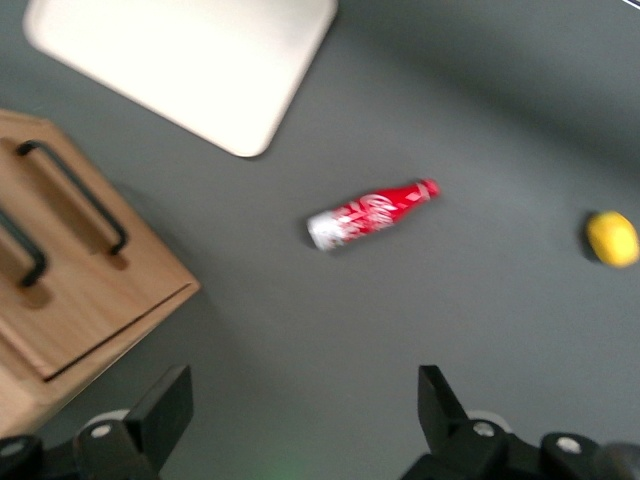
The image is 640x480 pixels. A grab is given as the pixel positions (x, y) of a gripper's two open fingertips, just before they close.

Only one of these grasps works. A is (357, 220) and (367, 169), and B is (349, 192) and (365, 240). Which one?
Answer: B

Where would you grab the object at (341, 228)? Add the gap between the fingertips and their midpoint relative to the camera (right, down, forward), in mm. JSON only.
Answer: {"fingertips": [[364, 188], [381, 232]], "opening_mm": 72, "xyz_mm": [73, -45, 578]}

